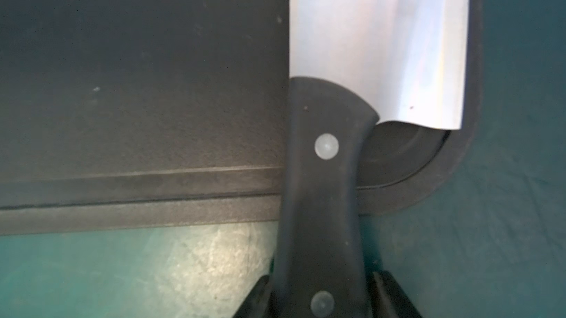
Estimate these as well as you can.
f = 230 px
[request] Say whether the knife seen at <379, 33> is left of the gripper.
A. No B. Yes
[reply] A. No
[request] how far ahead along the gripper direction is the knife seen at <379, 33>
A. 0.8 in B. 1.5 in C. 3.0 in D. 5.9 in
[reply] B. 1.5 in
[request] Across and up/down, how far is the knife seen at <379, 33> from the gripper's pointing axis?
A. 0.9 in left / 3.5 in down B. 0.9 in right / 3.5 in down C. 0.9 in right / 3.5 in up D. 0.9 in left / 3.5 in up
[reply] C. 0.9 in right / 3.5 in up
